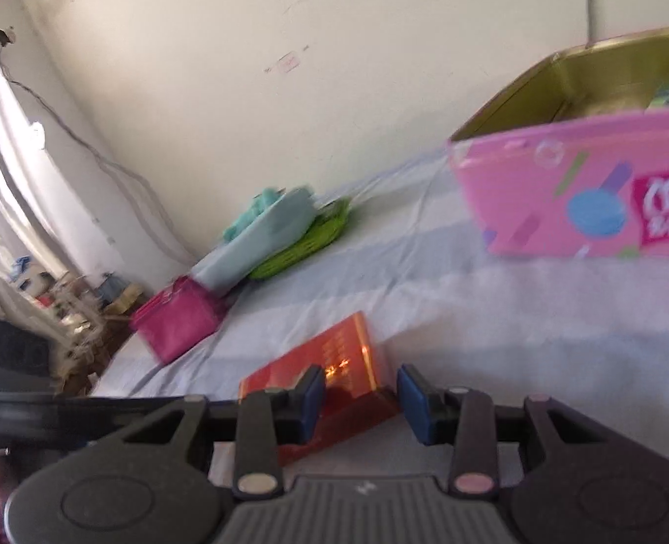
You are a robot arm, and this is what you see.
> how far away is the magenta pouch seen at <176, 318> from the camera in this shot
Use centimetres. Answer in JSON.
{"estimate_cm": 36.0}
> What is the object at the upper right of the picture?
An open pink tin with a gold-coloured inside
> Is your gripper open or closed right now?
Partly open
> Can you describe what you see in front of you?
My gripper's two fingers are in front of a shiny red box on a pale striped cloth, with a pink tin to the right, and a magenta pouch and some blue and green cloth-like items farther back near a white wall.
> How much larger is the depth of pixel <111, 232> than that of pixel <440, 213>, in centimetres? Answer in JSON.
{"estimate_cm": 48.7}
